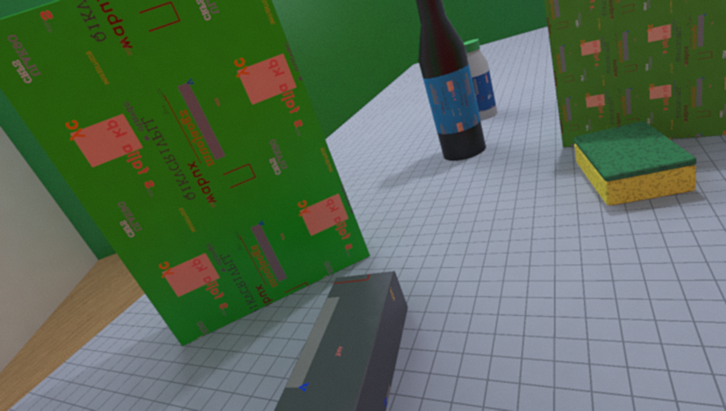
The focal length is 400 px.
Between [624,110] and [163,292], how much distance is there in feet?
1.60

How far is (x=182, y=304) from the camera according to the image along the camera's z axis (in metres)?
0.36

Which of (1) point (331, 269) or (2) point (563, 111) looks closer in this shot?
(1) point (331, 269)

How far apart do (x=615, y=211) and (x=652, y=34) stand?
0.18 meters

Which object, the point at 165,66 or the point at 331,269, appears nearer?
the point at 165,66

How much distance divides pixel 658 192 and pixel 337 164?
1.550ft

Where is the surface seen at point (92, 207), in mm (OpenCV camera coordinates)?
(-210, 2, 312)

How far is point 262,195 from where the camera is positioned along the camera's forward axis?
0.35m

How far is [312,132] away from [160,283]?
7.32 inches

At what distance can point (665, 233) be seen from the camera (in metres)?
0.30

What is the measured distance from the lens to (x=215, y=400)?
0.980 ft

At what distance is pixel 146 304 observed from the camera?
1.548 feet

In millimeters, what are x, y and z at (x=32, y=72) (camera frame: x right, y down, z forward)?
(-226, -91, 275)

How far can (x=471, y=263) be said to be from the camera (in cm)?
34.2

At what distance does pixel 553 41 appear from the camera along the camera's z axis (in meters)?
0.42

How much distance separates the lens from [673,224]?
0.996ft

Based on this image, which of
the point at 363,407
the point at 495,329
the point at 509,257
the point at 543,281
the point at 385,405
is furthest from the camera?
the point at 509,257

